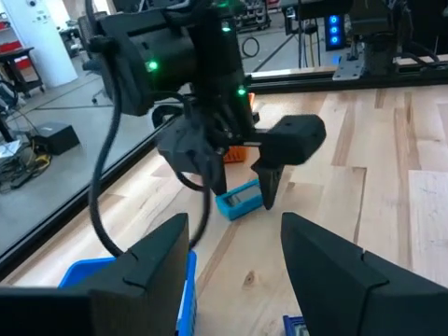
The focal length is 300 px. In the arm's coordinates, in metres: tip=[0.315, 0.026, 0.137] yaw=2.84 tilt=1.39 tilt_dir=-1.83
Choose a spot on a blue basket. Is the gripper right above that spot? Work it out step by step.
Blue basket: pixel (85, 267)
Going straight down, the gripper lands: below the picture
Offset right in the picture ≈ -0.142 m
Offset up in the picture ≈ 0.095 m
Picture right, in the arm's axes = (cos(yaw), sin(yaw)) = (cos(2.84), sin(2.84)) = (-0.955, 0.297)
Picture up, in the arm's axes = (-sin(yaw), cos(yaw)) = (-0.297, -0.955)
Move = offset right × picture right + offset up × picture up = -0.142 × (-0.955, 0.297) + 0.095 × (-0.297, -0.955) = (0.107, -0.133) m
Goal = tip + move = (0.315, 0.026) + (0.107, -0.133) = (0.422, -0.107) m
Length of the move = √(0.107² + (-0.133)²) = 0.171 m
Lined up (within 0.02 m)? 0.171 ≥ 0.02, so no
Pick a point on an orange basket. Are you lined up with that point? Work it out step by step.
Orange basket: pixel (236, 155)
Going straight down, the gripper lands: below the picture
Offset right in the picture ≈ -0.001 m
Offset up in the picture ≈ 0.315 m
Picture right, in the arm's axes = (cos(yaw), sin(yaw)) = (cos(2.84), sin(2.84)) = (-0.955, 0.297)
Picture up, in the arm's axes = (-sin(yaw), cos(yaw)) = (-0.297, -0.955)
Move = offset right × picture right + offset up × picture up = -0.001 × (-0.955, 0.297) + 0.315 × (-0.297, -0.955) = (-0.093, -0.301) m
Goal = tip + move = (0.315, 0.026) + (-0.093, -0.301) = (0.222, -0.275) m
Length of the move = √((-0.093)² + (-0.301)²) = 0.315 m
Lined up (within 0.02 m)? 0.315 ≥ 0.02, so no
